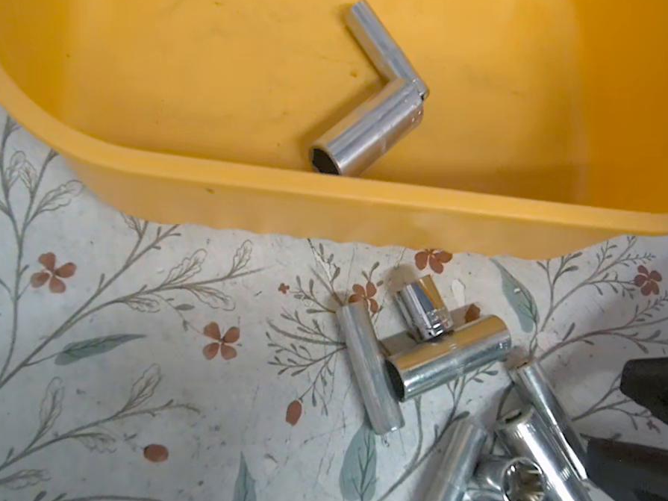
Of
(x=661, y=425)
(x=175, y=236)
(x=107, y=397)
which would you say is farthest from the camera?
(x=661, y=425)

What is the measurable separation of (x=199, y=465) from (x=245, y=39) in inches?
6.10

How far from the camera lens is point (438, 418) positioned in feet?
0.618

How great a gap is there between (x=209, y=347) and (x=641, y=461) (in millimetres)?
153

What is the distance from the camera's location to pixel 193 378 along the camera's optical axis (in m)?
0.173

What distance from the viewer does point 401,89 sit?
20.7 cm

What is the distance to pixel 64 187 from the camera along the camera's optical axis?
183 millimetres

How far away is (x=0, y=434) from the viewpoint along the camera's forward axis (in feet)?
0.506

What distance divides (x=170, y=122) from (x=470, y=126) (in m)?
0.124

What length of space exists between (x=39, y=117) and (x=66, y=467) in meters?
0.102

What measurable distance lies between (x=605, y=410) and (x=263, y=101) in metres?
0.182

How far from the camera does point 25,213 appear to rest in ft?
0.582

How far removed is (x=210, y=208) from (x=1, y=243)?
78 millimetres

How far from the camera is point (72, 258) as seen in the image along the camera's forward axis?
17.6 centimetres

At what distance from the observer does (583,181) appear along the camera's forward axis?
235 millimetres

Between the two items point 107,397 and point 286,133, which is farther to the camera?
point 286,133

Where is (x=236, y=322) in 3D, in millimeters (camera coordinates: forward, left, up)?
(182, 37, -26)

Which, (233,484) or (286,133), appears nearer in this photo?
(233,484)

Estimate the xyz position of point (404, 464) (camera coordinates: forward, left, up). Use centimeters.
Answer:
(18.0, -2.6, -7.5)

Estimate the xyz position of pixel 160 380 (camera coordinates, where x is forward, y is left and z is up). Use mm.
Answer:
(170, 61, -43)

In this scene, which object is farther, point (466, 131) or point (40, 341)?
point (466, 131)

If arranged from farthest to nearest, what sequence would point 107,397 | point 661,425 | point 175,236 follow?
point 661,425
point 175,236
point 107,397

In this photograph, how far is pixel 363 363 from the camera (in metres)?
0.185
